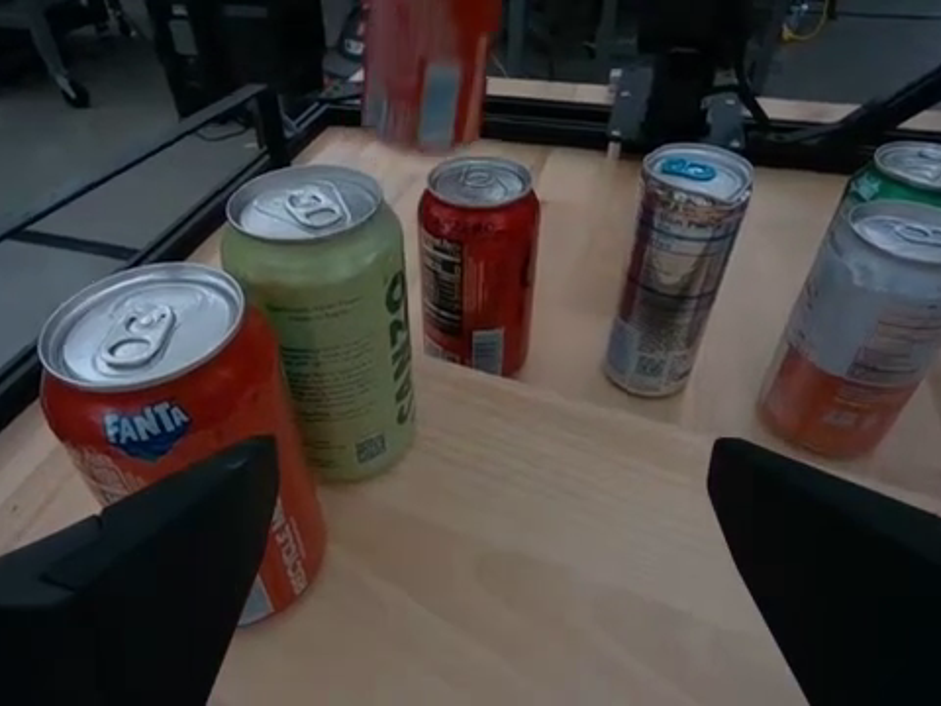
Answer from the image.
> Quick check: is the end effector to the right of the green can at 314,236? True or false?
true
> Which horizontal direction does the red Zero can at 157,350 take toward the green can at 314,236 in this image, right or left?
right
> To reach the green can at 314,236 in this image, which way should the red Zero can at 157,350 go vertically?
up
